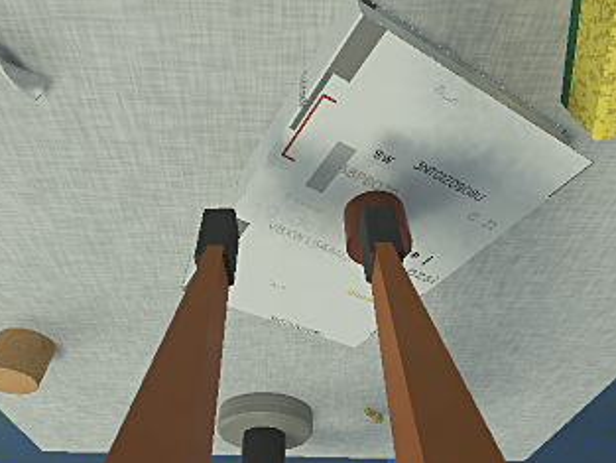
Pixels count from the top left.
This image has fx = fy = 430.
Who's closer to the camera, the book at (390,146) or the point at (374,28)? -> point at (374,28)
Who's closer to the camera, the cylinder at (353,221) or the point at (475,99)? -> point at (475,99)
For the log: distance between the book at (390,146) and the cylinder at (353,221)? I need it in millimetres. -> 35
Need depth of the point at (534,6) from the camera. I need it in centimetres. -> 16.0
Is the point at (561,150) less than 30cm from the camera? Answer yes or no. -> Yes
